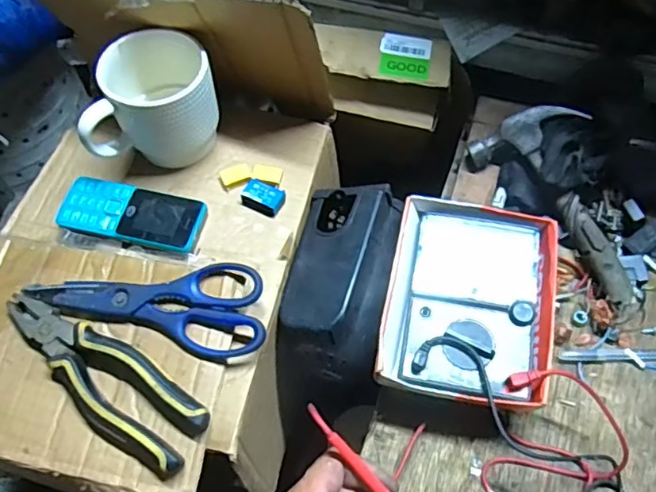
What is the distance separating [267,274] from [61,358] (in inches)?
6.84

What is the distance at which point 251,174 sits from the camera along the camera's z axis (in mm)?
541

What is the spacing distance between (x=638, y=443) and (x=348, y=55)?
440 millimetres

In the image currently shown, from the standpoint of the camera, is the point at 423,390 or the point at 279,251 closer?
the point at 423,390

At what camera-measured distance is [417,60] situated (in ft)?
1.946

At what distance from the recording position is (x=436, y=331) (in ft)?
1.494

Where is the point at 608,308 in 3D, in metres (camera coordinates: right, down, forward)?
(0.252, 0.056, 0.517)

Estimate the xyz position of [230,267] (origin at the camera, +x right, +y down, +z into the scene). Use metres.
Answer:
(-0.078, 0.017, 0.460)

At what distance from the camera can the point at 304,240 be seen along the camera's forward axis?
0.528 metres

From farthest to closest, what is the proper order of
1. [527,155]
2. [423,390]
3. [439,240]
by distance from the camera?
1. [527,155]
2. [439,240]
3. [423,390]

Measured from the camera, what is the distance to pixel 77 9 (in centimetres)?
53.3

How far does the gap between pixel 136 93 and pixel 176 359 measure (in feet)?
0.855

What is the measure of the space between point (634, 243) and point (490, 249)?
0.566 feet

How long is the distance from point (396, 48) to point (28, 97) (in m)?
0.476

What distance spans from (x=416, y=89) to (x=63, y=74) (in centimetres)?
47.8

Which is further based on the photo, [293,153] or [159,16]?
[293,153]

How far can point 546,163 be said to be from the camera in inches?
20.57

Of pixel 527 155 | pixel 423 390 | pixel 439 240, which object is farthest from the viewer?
pixel 527 155

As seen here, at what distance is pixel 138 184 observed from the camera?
551 mm

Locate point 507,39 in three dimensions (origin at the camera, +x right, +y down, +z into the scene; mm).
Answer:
(187, -216, 600)

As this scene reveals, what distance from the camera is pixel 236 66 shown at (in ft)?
1.827

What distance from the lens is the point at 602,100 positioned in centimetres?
52.2

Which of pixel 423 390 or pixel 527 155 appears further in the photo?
pixel 527 155
